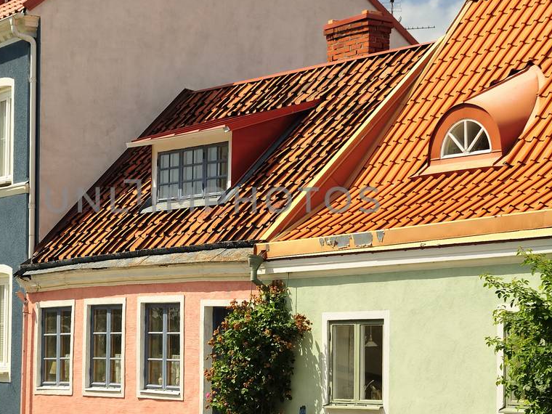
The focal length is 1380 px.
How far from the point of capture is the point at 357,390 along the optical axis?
1724cm

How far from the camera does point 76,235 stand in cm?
2281

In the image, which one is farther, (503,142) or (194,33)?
(194,33)

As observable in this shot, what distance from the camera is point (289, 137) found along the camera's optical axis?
840 inches

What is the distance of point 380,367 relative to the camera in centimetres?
1691

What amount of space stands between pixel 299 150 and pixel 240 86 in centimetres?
359

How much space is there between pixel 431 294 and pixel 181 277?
4.99 meters

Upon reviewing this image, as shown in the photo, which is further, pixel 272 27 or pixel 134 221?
pixel 272 27

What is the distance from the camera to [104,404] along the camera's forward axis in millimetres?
21483

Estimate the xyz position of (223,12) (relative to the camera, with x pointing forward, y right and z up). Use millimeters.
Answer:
(25830, -986, 3639)

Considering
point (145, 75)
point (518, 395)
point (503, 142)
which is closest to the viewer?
point (518, 395)

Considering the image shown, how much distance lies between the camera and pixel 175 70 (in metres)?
25.2

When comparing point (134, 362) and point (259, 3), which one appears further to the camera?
point (259, 3)

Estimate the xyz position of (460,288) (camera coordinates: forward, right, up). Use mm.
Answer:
(15680, 2078, -919)

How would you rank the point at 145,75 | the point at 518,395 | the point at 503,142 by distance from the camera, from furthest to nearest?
1. the point at 145,75
2. the point at 503,142
3. the point at 518,395

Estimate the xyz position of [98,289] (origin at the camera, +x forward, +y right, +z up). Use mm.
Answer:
(21652, -2794, -1298)

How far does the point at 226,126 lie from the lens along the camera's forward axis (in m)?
20.9

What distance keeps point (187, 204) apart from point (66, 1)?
466 cm

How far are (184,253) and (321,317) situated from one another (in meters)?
2.97

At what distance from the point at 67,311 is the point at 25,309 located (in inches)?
46.9

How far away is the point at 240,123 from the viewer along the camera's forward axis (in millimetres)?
20942

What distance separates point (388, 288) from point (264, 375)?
7.61 feet

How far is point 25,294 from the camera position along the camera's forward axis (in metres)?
23.4
